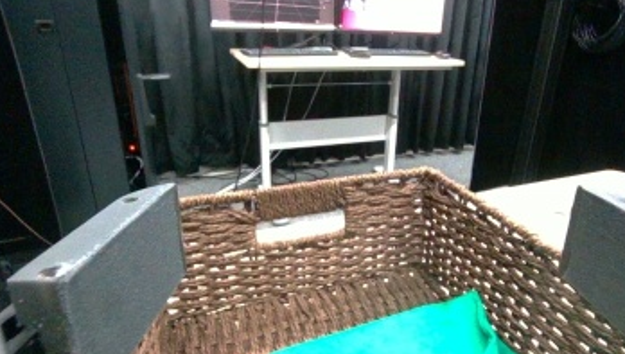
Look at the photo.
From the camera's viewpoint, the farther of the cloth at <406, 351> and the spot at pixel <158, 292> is the cloth at <406, 351>.
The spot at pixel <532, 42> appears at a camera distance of 1.55 metres.
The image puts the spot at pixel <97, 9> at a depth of 1.24 metres.
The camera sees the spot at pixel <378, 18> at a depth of 2.04 metres.
